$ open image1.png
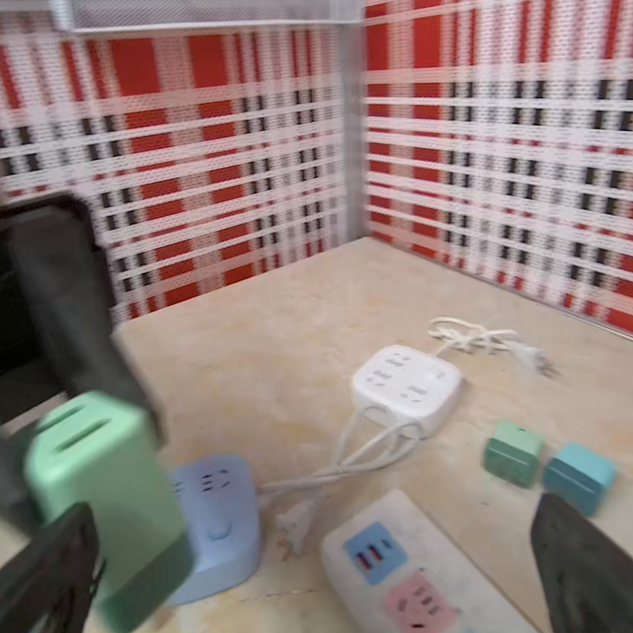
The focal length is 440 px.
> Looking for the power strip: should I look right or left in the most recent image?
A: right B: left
A
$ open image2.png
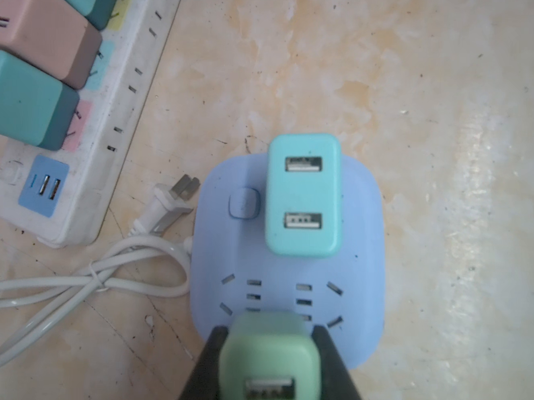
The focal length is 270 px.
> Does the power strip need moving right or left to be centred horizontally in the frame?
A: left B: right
B
